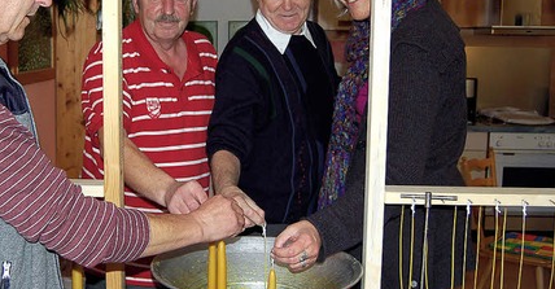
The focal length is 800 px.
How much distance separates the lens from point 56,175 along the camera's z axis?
3.66ft

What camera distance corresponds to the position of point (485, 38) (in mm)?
5469

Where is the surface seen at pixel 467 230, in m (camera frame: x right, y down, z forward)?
(0.35, 0.16, 1.52)

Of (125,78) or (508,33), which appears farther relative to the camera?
(508,33)

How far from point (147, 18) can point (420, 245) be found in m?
0.87

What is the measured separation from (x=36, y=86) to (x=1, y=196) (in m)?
2.45

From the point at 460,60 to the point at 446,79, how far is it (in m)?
0.05

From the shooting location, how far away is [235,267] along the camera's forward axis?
152 centimetres

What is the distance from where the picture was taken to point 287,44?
202cm

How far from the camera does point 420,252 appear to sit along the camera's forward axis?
1.62 meters

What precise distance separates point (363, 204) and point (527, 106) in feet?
14.0

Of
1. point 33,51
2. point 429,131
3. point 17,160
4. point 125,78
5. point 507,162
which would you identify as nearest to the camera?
point 17,160

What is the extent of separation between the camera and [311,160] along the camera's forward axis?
198 centimetres

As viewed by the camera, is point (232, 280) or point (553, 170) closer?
point (232, 280)

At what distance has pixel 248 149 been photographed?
1.92 meters

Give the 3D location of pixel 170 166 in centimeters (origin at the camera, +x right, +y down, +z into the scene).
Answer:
(-26, 5, 193)

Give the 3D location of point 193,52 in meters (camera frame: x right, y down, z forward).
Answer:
(-0.22, -0.24, 2.06)

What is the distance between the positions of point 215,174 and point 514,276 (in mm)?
3128

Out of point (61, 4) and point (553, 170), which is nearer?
point (61, 4)

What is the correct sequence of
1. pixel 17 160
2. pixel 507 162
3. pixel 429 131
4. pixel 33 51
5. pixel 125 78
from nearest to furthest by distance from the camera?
pixel 17 160 < pixel 429 131 < pixel 125 78 < pixel 33 51 < pixel 507 162

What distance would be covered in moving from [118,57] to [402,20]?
538 millimetres

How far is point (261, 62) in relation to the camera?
77.4 inches

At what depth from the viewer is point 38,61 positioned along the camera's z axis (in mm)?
3362
